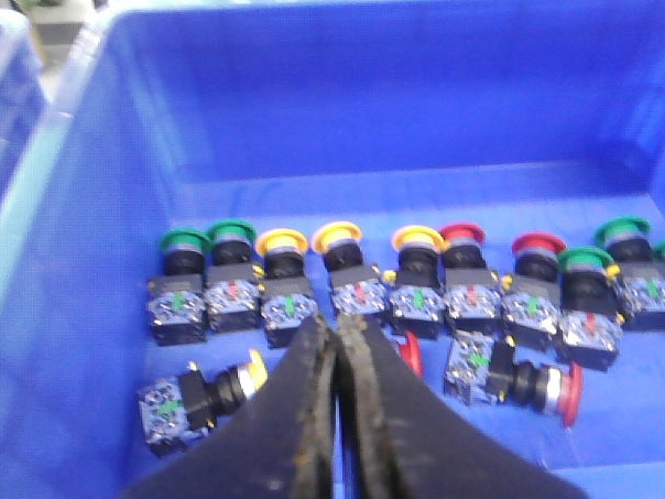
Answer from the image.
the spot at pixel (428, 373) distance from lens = 14.2 in
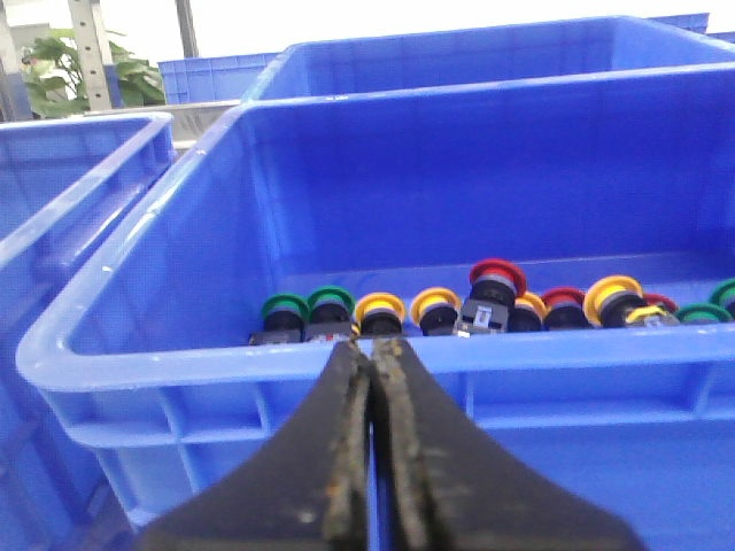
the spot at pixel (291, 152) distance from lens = 17.8 in
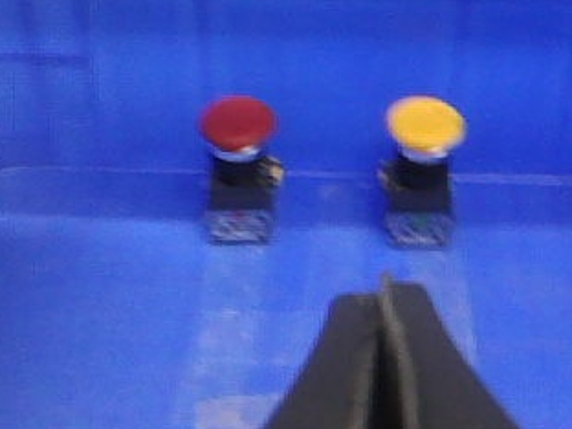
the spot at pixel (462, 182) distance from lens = 19.1 in
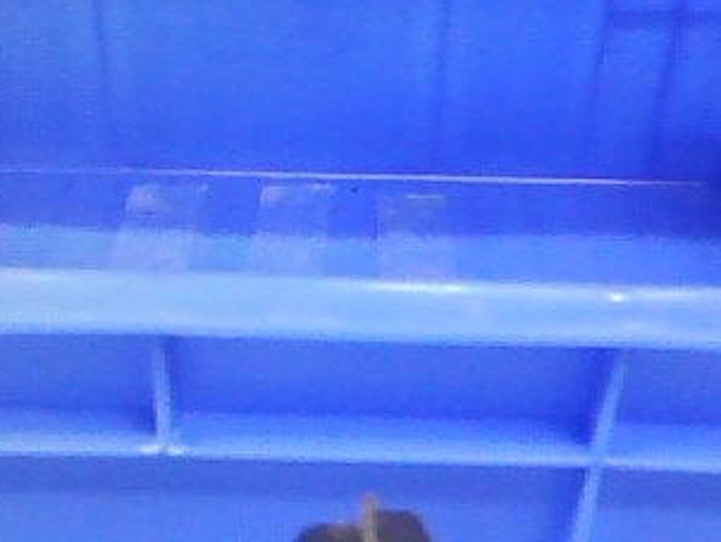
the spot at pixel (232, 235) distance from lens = 17.2 in
